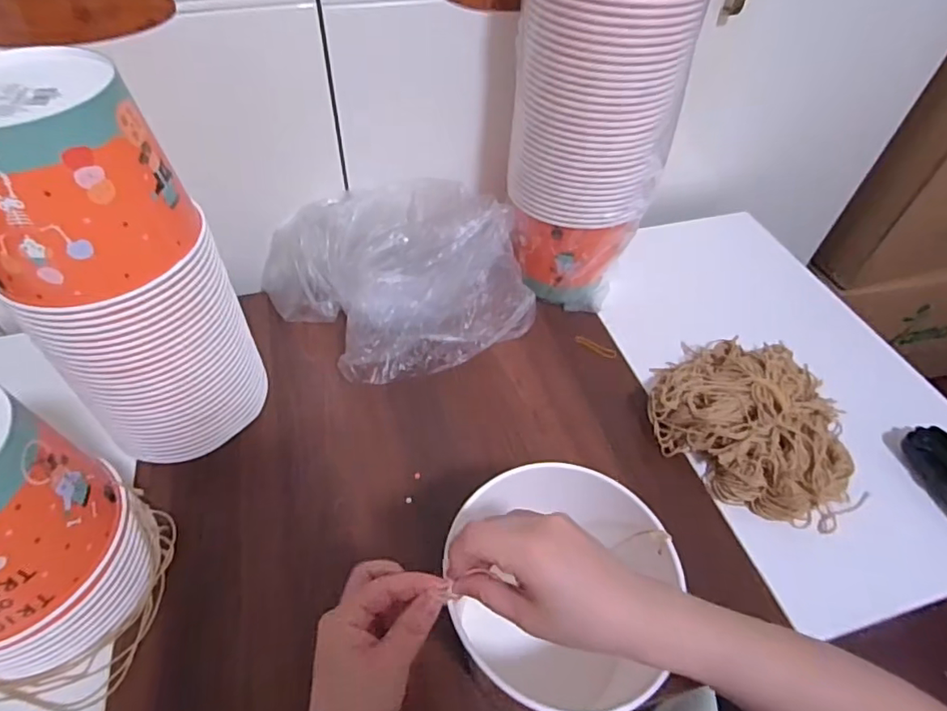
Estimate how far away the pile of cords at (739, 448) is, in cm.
58.2
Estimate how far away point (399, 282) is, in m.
0.610
